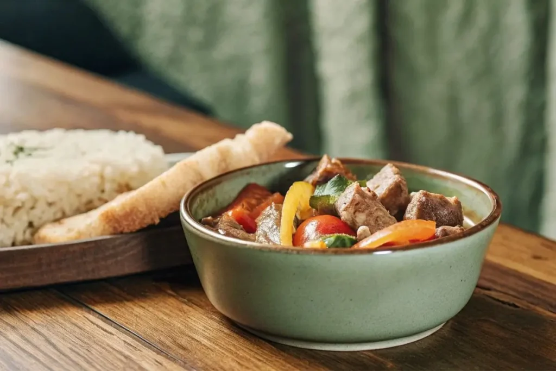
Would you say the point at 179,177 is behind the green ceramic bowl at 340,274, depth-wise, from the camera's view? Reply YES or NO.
YES
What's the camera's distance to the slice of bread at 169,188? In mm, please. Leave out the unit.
597
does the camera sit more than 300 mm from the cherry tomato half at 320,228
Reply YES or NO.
YES
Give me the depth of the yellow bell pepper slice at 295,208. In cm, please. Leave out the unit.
56.5
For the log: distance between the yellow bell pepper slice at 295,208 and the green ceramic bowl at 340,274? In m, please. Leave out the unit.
0.079
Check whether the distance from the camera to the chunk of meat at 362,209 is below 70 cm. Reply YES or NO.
YES
